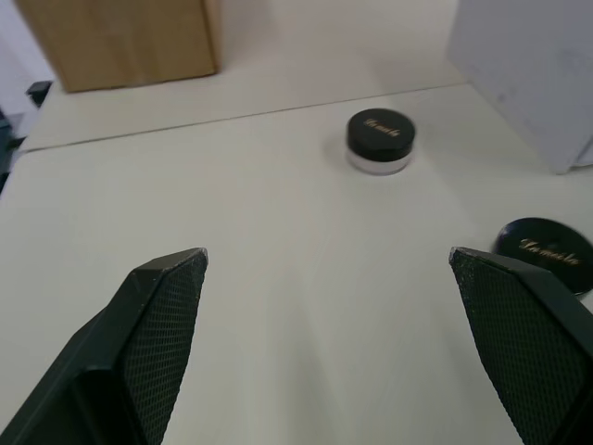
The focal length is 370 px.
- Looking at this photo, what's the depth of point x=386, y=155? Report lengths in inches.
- about 10.5 inches
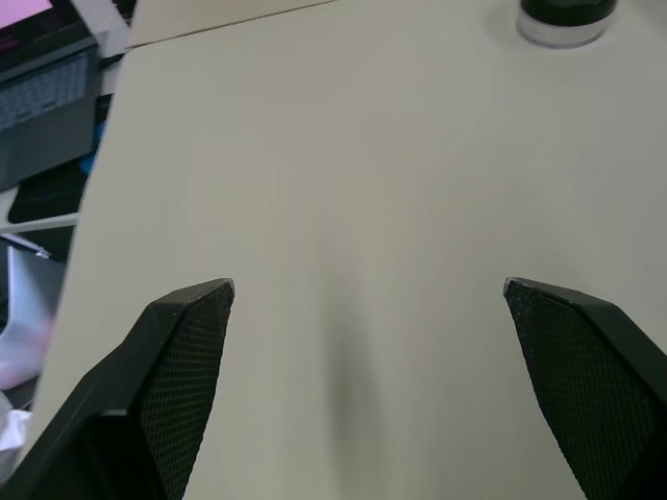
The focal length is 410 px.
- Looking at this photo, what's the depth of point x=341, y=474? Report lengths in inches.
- about 5.9 inches
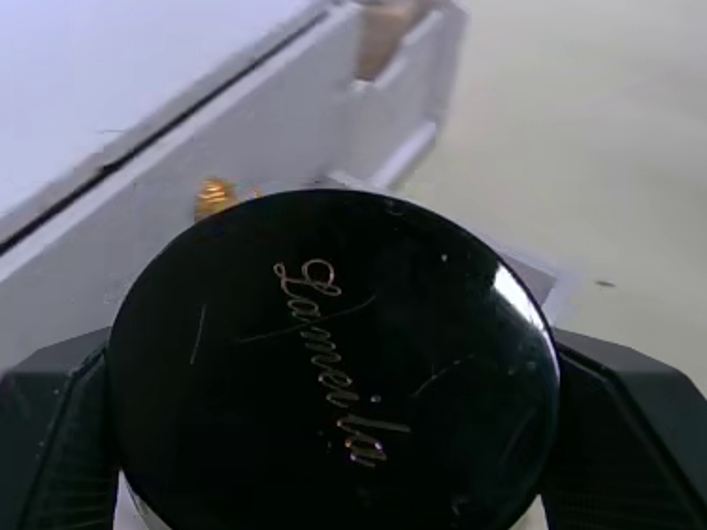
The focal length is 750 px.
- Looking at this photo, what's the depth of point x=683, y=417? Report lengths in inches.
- about 2.9 inches
